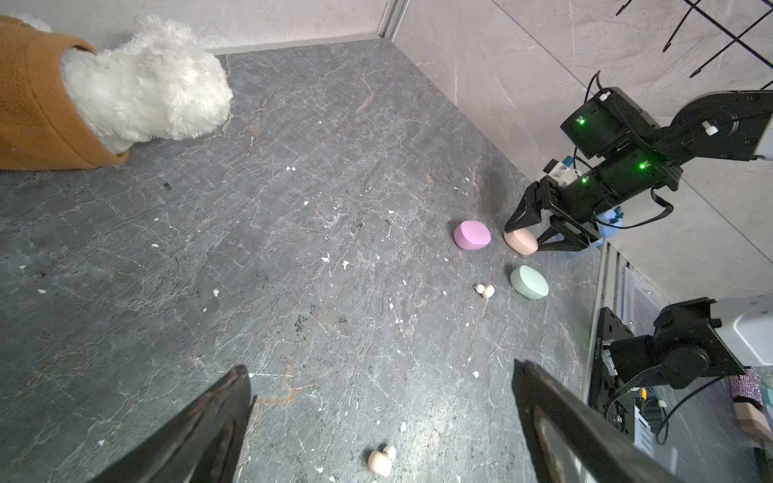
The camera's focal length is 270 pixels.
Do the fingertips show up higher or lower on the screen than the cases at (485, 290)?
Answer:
The fingertips are lower in the picture.
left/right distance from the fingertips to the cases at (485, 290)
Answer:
Around 14.8 centimeters right.
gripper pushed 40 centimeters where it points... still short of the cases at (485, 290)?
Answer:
Nope.
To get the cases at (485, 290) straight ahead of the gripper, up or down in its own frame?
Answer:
Go down.
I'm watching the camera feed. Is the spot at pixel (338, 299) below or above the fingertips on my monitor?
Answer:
The spot at pixel (338, 299) appears above the fingertips in the photo.
